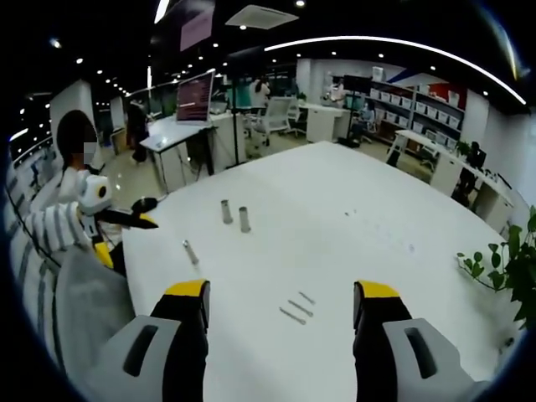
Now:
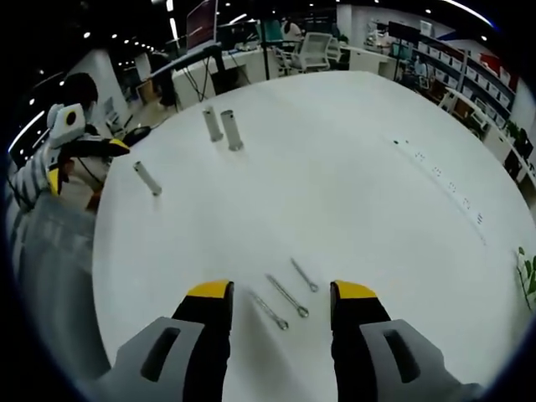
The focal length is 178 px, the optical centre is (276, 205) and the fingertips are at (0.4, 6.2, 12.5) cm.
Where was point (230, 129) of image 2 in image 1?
[243, 218]
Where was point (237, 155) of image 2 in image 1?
[248, 236]
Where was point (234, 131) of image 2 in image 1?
[245, 220]
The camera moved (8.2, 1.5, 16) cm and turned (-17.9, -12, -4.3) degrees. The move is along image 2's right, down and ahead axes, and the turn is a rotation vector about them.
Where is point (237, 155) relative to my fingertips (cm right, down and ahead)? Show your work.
Match in image 1: (248, 236)
Lens distortion: small
Corrected for the turn = (248, 236) rotated by (17.9, 12, 4.3) degrees = (286, 179)
Disparity in x = 286 − 237 = 49 px
Pixels from centre = 286 − 276 = 10 px
Depth = (focal length × move right − pixels from centre × move ahead) ÷ disparity = (178 × 8.2 − 10 × 16) ÷ 49 = (1459.6 − 160) ÷ 49 = 1299.6 ÷ 49 = 26.5 cm
Right of the camera ≈ -6.1 cm
Down from the camera ≈ -7.8 cm
From the fingertips = (right, down, depth) − fingertips = (-6.1, -7.8, 26.5) − (0.4, 6.2, 12.5) = (-6.5, -14.0, 14.0) cm
Is that point where the fingertips would close? no
